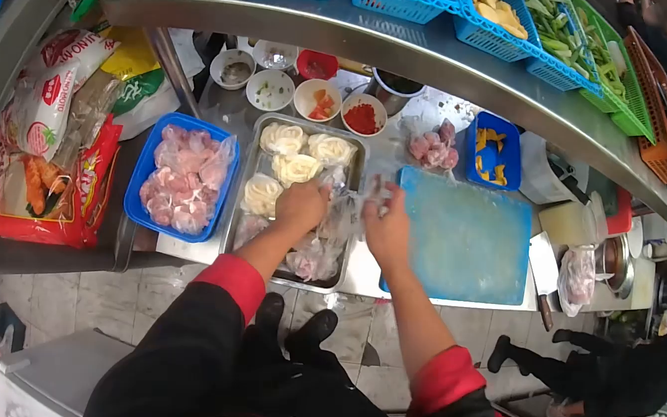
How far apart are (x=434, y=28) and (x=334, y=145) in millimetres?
416

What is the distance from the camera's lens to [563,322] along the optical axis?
5.619 feet

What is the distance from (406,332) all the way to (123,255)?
20.76 inches

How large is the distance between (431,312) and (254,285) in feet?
0.849

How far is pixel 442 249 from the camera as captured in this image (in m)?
0.713

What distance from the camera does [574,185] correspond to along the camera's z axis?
0.603 metres

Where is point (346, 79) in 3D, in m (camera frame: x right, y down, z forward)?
(0.034, -0.334, 0.745)

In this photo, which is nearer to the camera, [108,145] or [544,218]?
[108,145]

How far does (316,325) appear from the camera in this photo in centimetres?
132.4

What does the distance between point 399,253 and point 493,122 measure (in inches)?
22.05

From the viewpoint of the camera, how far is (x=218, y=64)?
0.637 m

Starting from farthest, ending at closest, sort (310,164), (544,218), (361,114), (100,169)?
1. (544,218)
2. (361,114)
3. (310,164)
4. (100,169)

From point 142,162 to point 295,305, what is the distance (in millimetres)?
1148

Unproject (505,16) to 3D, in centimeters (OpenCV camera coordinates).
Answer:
(17.6, -19.3, 22.9)

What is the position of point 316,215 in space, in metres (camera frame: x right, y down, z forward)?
(-0.030, 0.013, 0.536)

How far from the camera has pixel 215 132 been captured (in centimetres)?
51.0

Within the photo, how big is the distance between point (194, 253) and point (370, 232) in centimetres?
38.3

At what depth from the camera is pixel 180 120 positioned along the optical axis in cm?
47.7

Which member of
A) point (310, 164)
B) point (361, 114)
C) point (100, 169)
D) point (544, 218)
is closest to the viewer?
point (100, 169)

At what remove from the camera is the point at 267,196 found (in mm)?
609

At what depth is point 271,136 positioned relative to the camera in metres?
0.640

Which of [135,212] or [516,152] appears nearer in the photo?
[135,212]

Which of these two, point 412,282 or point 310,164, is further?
point 310,164
